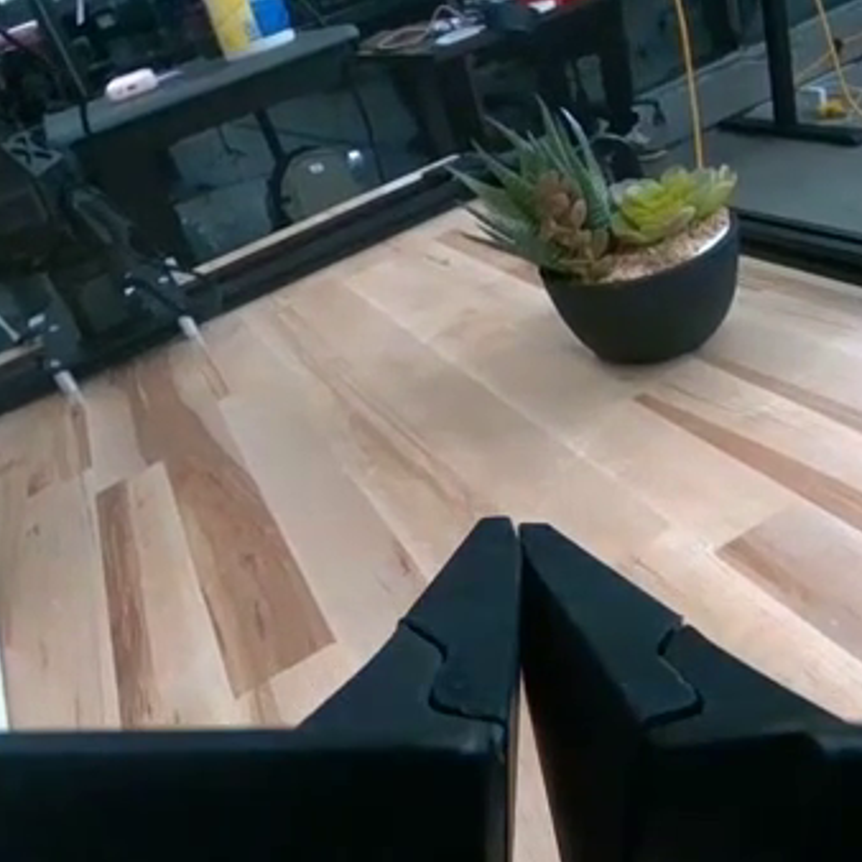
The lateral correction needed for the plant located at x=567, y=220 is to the right.
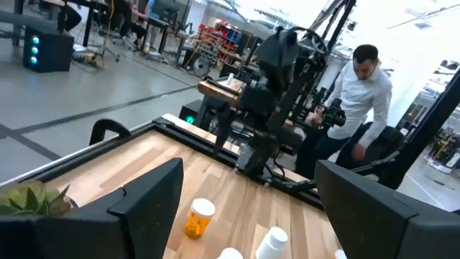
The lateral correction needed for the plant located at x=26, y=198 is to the left.
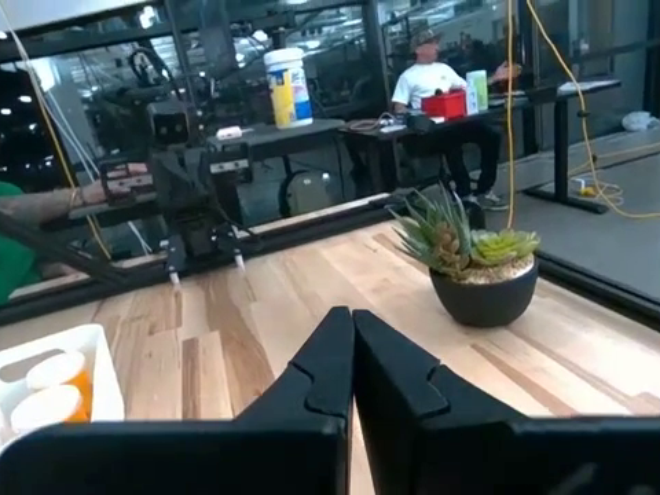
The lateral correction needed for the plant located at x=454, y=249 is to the right.
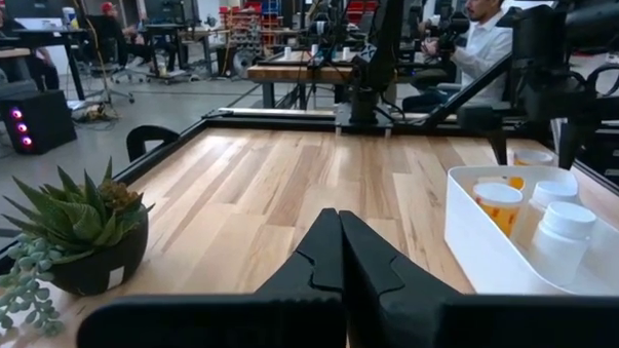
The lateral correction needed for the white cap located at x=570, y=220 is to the right.
